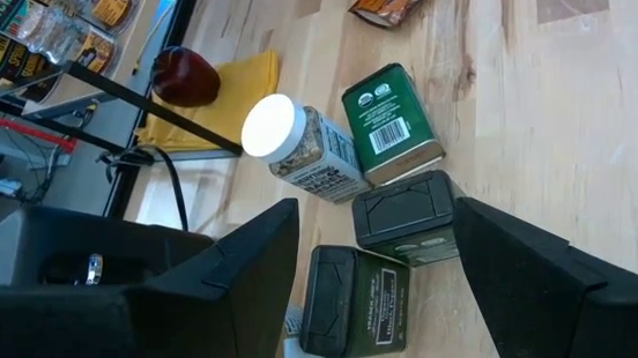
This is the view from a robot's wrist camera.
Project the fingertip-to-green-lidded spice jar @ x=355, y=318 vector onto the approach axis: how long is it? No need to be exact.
62 mm
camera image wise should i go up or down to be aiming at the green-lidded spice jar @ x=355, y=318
down
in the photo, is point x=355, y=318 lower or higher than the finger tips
lower
